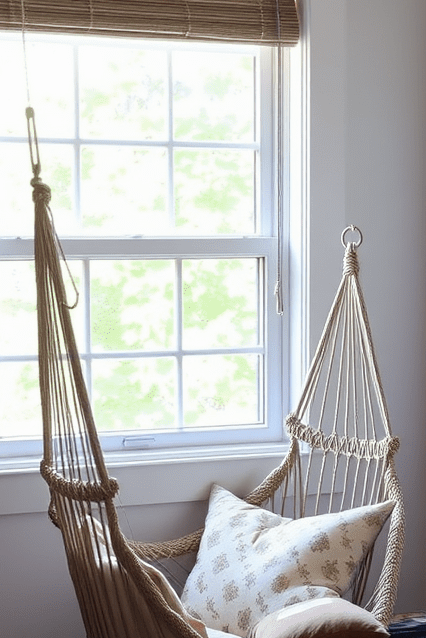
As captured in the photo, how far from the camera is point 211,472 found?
3.29 metres

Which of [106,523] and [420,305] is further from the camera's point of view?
[420,305]

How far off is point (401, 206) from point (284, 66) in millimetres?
467

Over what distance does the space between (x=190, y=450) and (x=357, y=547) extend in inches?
22.4

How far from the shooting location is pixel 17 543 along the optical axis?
3096 mm

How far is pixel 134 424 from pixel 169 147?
27.1 inches

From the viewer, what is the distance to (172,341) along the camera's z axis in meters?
3.34

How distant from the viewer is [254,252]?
3.41 meters

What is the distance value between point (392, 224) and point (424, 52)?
45 cm

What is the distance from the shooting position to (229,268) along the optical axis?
3.41m

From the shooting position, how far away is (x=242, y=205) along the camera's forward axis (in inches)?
135

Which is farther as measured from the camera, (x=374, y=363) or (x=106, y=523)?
(x=374, y=363)

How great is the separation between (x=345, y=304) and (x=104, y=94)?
30.4 inches

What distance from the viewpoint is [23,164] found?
320cm

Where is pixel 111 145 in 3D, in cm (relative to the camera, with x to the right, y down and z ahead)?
(-24, -42, 327)

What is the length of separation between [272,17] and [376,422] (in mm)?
1041

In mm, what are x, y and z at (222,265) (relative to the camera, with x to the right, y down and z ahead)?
(24, -134, 3400)

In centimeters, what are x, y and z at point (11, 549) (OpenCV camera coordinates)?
(-47, 54, 309)

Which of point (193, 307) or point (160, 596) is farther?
point (193, 307)

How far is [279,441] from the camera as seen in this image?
3.44 meters

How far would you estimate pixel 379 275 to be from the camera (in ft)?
11.3
